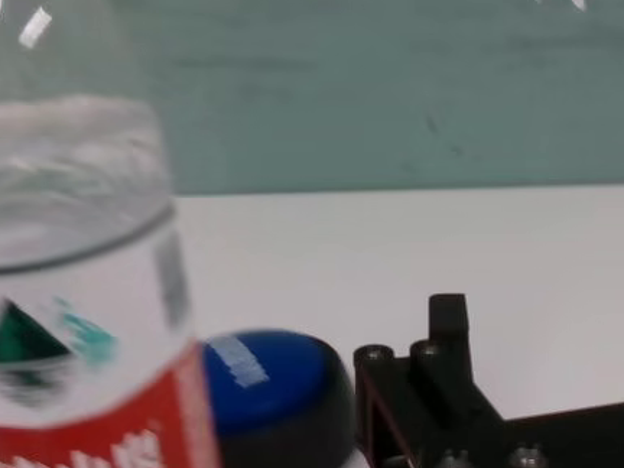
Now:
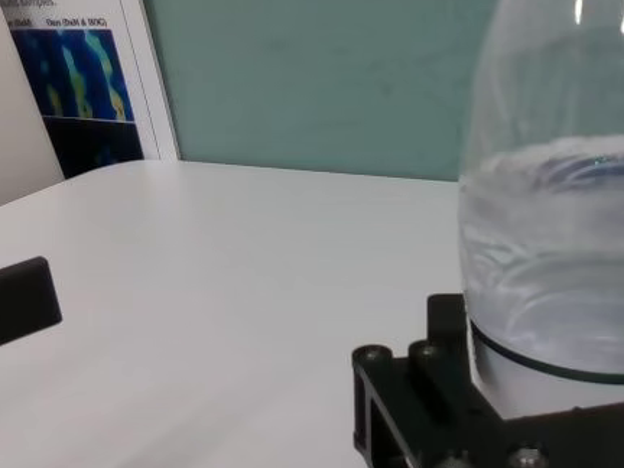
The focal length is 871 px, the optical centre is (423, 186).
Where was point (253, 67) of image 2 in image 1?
out of view
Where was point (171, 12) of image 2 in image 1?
out of view
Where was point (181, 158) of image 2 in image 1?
out of view
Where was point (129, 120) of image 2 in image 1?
out of view
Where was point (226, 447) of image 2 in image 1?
out of view
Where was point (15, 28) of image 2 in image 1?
out of view
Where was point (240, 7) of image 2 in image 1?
out of view
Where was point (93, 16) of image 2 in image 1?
out of view
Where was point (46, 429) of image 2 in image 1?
out of view
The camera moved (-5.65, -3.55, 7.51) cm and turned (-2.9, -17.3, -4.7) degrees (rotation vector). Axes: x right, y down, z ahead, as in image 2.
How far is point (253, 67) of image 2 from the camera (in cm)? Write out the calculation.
In image 1: out of view, so can't triangulate
Estimated depth: about 72.6 cm
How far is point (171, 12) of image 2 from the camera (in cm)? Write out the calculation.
In image 1: out of view, so can't triangulate
Estimated depth: about 75.0 cm
